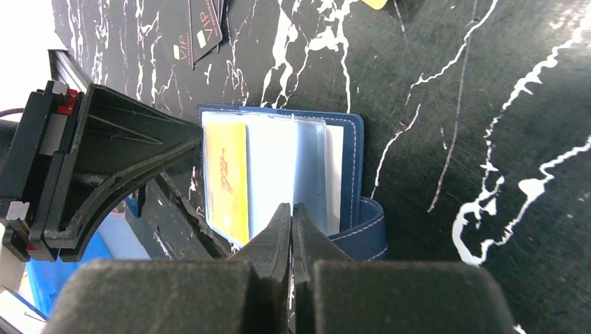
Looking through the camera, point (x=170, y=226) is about 35.3 centimetres away.
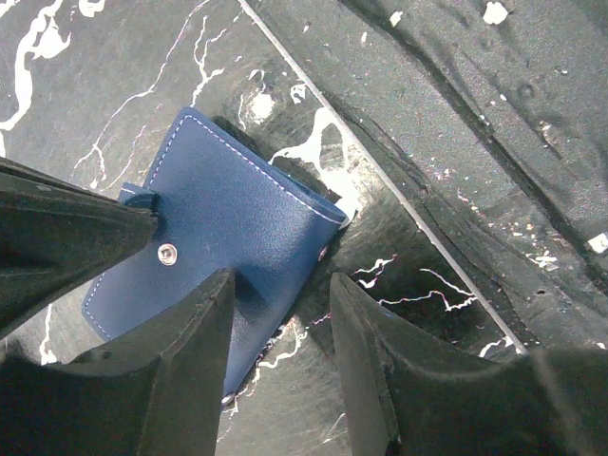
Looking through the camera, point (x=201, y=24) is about 16.0 centimetres away.
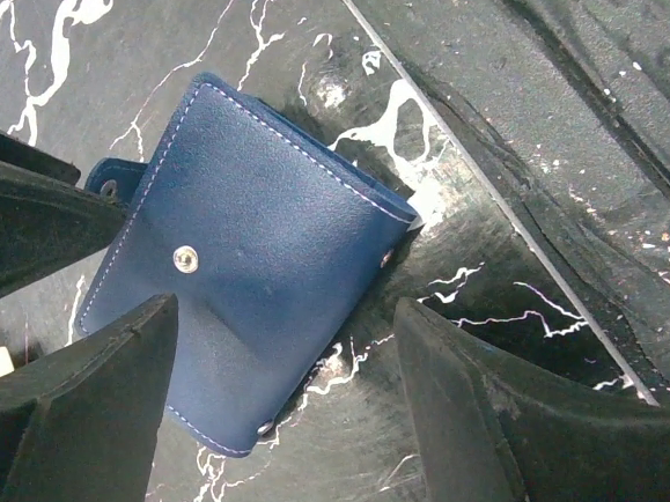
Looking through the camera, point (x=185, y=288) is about 15.7 centimetres away.
